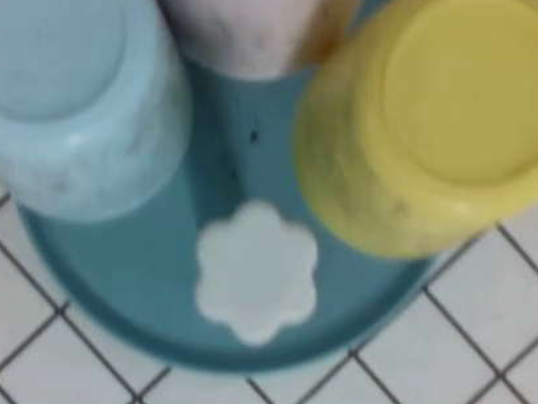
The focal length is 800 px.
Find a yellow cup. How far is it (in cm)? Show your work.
Position in the image: (442, 122)
Edge pixels: (385, 10), (493, 222)
Size in the image = sqrt((493 - 385)^2 + (222 - 10)^2) = 238 px
Real size: about 6.3 cm
Distance from the camera = focal length * real size / size in the image = 800 * 6.3 / 238 = 21.2 cm
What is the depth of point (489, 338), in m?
0.343
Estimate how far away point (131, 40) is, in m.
0.200
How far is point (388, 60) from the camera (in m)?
0.207
